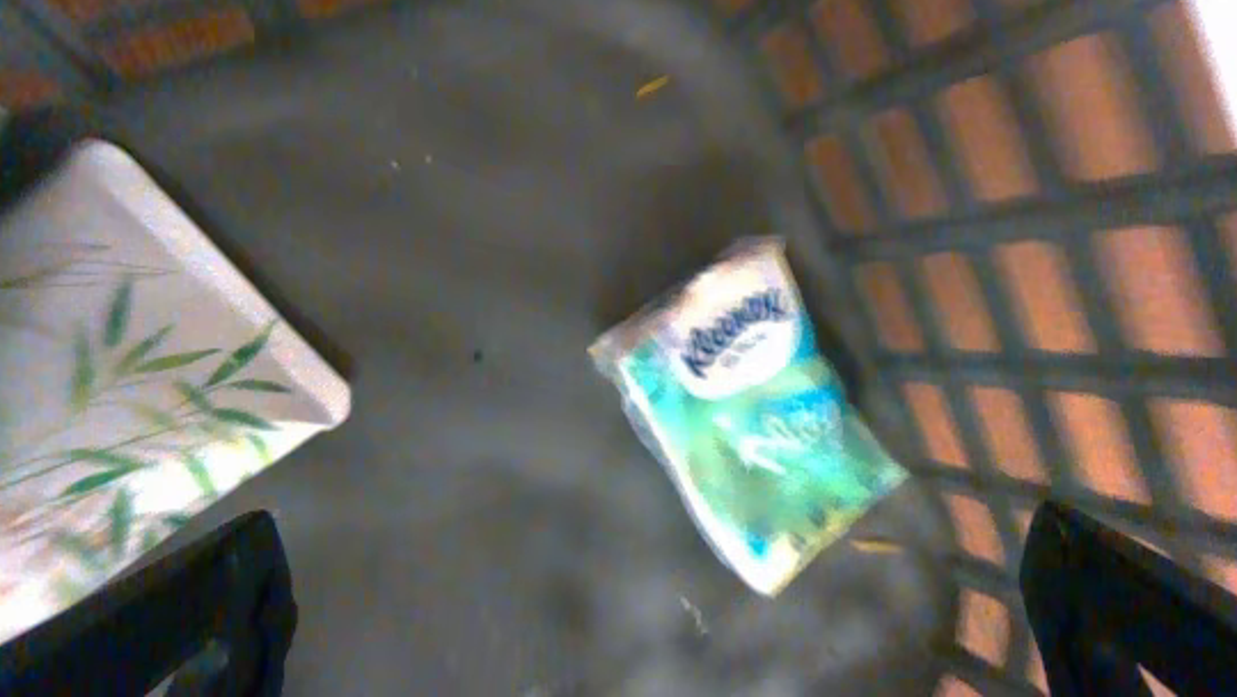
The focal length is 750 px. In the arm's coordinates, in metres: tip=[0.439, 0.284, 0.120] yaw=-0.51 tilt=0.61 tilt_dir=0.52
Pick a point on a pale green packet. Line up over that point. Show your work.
Pale green packet: at (741, 413)
Spot straight below the gripper: (523, 440)
Error right in the image ~ 0.047 m
Error up in the image ~ 0.009 m
Image right, in the arm's axes = (cos(yaw), sin(yaw)) = (cos(-0.51), sin(-0.51)) = (0.873, -0.488)
Image up, in the arm's axes = (-sin(yaw), cos(yaw)) = (0.488, 0.873)
Move = error right * image right + error up * image up = 0.047 * (0.873, -0.488) + 0.009 * (0.488, 0.873) = (0.045, -0.015) m
New position = tip + move = (0.439, 0.284) + (0.045, -0.015) = (0.484, 0.269) m
Length of the move = sqrt(0.045**2 + (-0.015)**2) = 0.047 m
Lined up before moving (within 0.02 m)? 0.047 >= 0.02, so no
